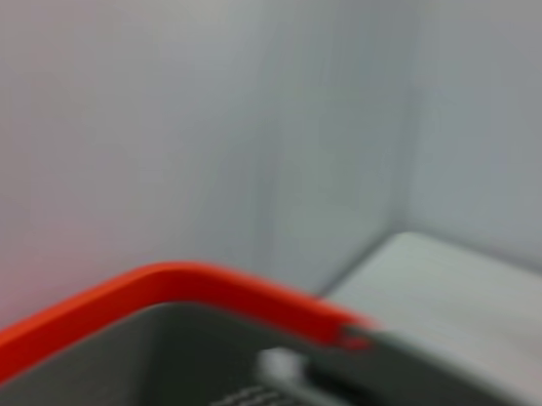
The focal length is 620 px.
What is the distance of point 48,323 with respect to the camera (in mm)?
318

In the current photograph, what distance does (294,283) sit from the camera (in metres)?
0.63

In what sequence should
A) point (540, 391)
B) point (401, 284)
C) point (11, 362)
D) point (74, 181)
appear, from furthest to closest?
point (401, 284) > point (540, 391) > point (74, 181) > point (11, 362)

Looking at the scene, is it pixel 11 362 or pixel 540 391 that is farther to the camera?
pixel 540 391

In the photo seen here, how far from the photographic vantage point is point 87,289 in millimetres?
378

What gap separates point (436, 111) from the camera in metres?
0.81

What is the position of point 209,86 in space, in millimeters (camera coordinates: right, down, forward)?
(-42, -79, 428)

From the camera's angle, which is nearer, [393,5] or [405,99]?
[393,5]

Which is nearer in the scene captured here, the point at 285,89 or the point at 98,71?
the point at 98,71

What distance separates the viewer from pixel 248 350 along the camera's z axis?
38.0 centimetres

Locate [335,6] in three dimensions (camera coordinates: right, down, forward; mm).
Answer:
(56, -172, 548)

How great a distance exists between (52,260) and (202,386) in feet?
0.41

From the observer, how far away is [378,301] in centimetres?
70.3

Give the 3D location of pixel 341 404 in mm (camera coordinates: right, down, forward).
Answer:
(41, 119, 369)

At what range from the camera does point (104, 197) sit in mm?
372

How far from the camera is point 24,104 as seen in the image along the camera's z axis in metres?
0.31

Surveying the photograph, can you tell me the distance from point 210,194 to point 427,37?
44.1 centimetres

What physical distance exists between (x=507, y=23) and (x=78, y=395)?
62.3 cm

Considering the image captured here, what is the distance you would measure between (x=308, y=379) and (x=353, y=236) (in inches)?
14.49

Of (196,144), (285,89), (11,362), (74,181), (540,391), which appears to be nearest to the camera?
(11,362)

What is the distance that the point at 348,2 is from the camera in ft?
1.86

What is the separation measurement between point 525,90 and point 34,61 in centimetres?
60.9

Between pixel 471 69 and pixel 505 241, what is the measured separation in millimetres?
233
